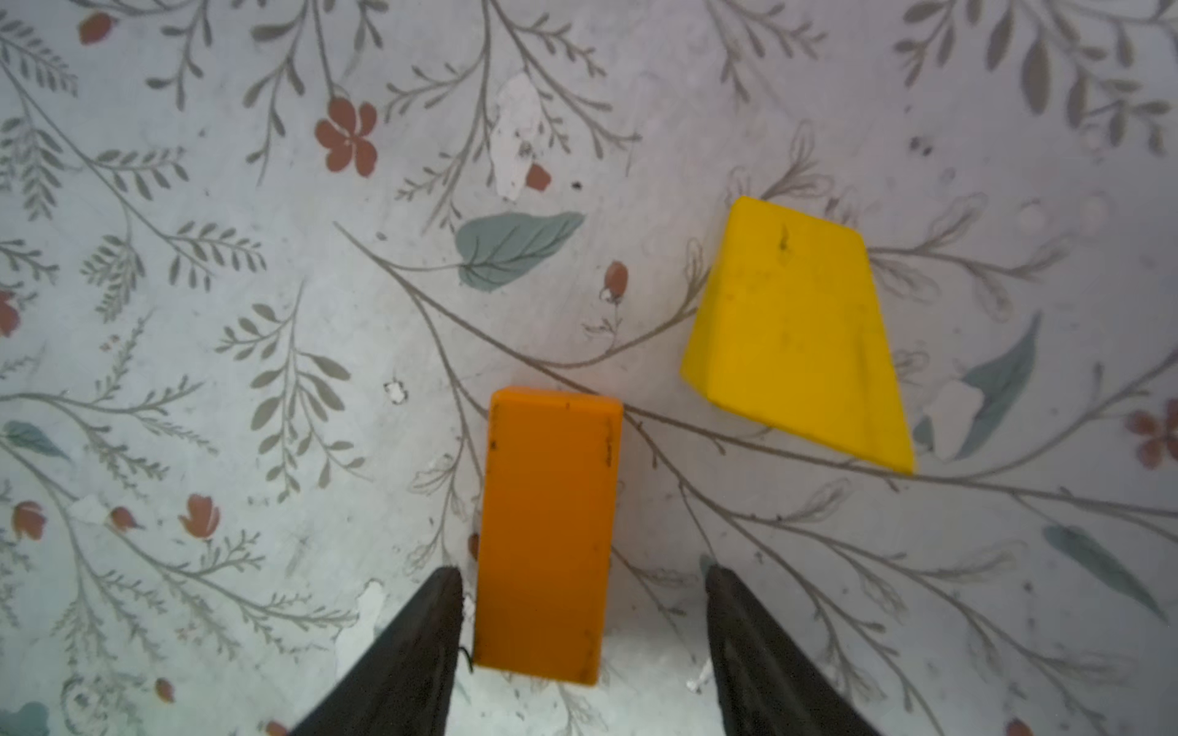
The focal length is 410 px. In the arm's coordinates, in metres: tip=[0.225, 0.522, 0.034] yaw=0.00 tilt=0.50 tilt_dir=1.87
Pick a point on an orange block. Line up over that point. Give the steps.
Orange block: pixel (548, 509)
Where the gripper would land: (580, 593)
Gap right in the image ≈ -0.006 m
Gap up in the image ≈ 0.021 m
Image right, in the arm's axes = (cos(yaw), sin(yaw)) = (cos(0.00), sin(0.00)) = (1.000, 0.000)
Image up, in the arm's axes = (-sin(yaw), cos(yaw)) = (0.000, 1.000)
Move = gap right × image right + gap up × image up = -0.006 × (1.000, 0.000) + 0.021 × (0.000, 1.000) = (-0.006, 0.021) m
Goal = tip + move = (0.225, 0.522) + (-0.006, 0.021) = (0.219, 0.543) m
Distance to move = √((-0.006)² + 0.021²) = 0.022 m
Lined up to begin with (within 0.02 m)? 0.022 ≥ 0.02, so no
